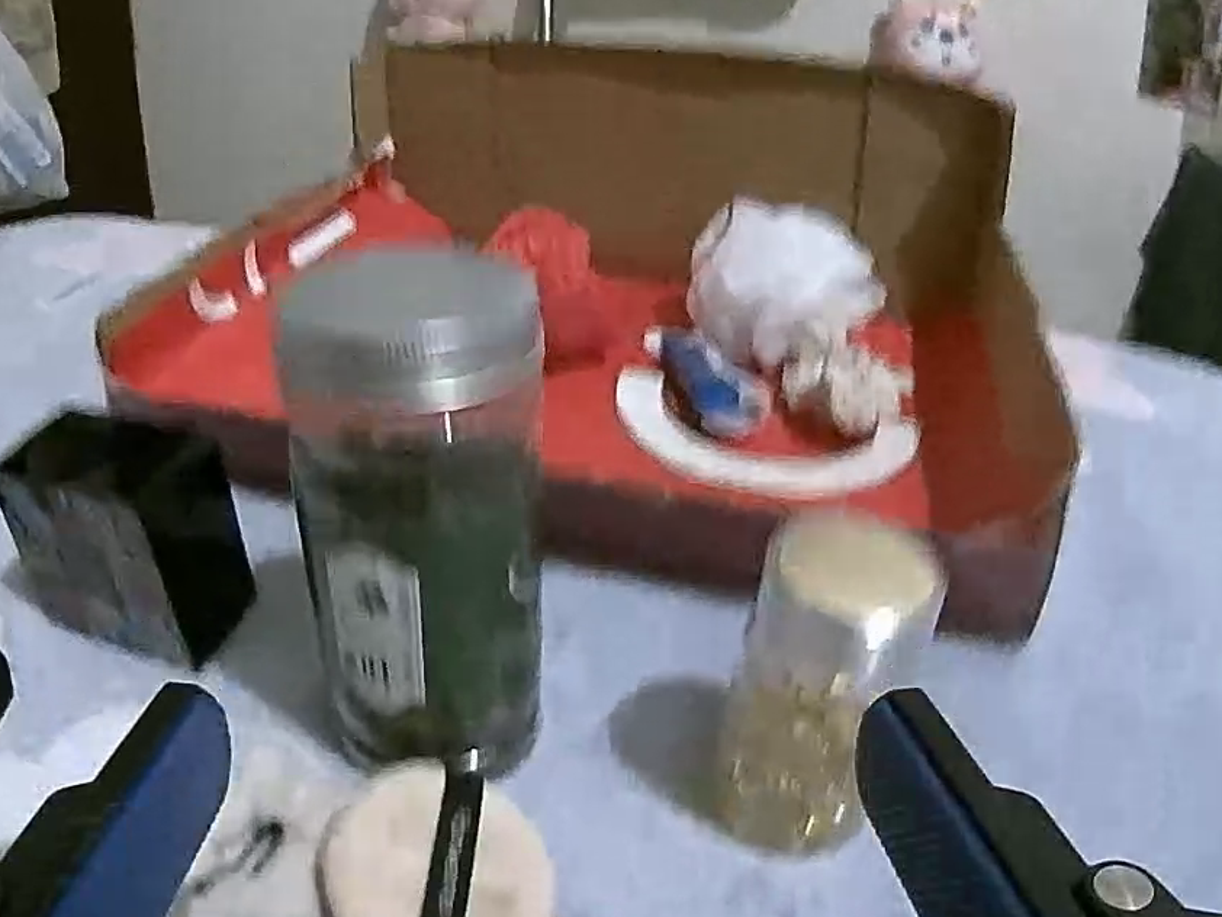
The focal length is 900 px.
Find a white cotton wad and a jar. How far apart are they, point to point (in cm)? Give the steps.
White cotton wad: pixel (774, 273), depth ~ 39.6 cm
Jar: pixel (411, 351), depth ~ 16.3 cm
Offset in the image plane ~ 14.7 cm
Depth offset = 39.6 - 16.3 = 23.3 cm
Total distance = sqrt(offset in the image plane**2 + depth offset**2) = sqrt(14.7**2 + 23.3**2) = 27.5 cm
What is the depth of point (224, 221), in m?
1.650
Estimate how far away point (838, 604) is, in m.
0.172
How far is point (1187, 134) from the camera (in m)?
1.028
